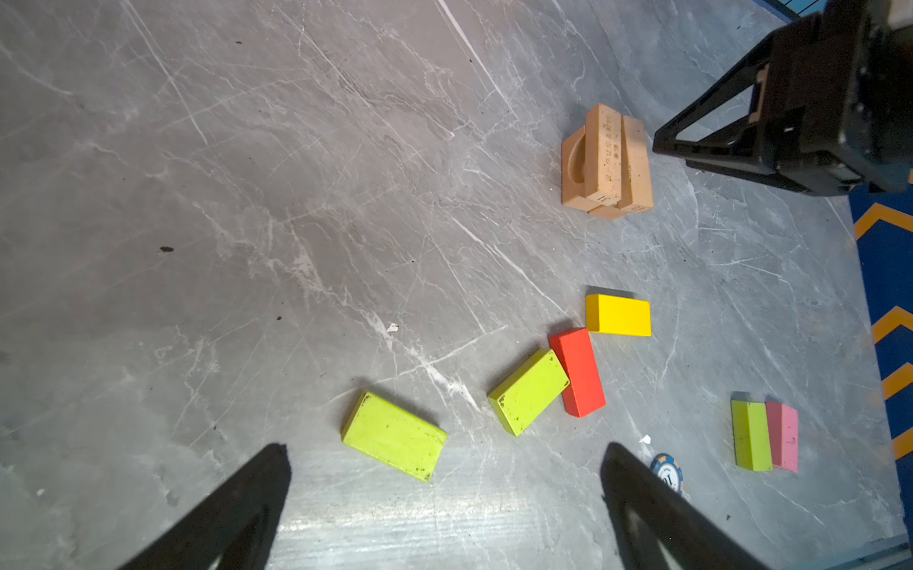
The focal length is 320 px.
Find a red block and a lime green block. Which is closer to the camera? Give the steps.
Red block: at (585, 396), depth ≈ 25.2 cm
Lime green block: at (385, 432), depth ≈ 19.6 cm
Comparison: 19.6 < 25.2
Closer: lime green block
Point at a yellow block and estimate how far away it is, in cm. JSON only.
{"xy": [616, 315], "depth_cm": 27.5}
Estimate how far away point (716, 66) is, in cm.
42.2
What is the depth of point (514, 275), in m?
0.26
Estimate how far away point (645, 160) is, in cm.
27.3
